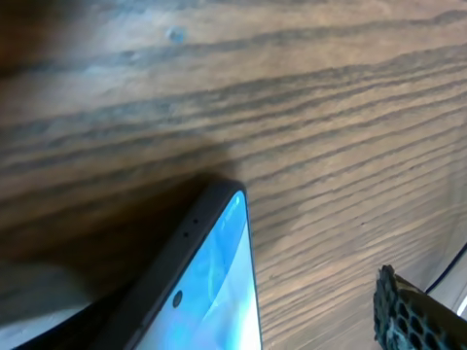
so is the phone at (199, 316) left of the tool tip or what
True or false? true
